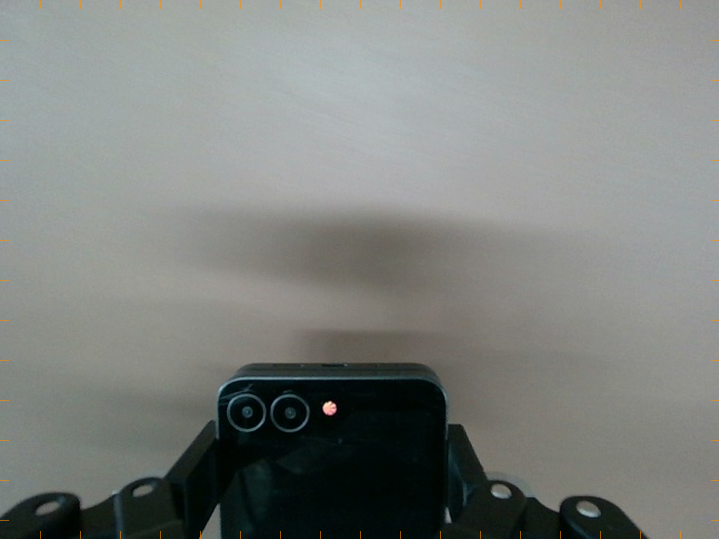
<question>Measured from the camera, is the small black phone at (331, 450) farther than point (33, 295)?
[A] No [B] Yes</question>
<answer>[A] No</answer>
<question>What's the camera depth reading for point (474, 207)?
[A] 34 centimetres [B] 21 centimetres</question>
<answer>[B] 21 centimetres</answer>
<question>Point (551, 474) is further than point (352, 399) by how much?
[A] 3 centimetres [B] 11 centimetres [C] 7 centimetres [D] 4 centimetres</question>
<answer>[B] 11 centimetres</answer>
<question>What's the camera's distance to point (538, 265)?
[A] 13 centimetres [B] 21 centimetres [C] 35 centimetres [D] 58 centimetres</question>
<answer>[B] 21 centimetres</answer>
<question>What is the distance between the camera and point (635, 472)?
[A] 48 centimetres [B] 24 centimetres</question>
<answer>[B] 24 centimetres</answer>
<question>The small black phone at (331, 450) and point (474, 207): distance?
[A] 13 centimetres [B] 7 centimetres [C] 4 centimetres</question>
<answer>[A] 13 centimetres</answer>
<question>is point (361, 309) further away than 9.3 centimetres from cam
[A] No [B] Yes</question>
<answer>[B] Yes</answer>
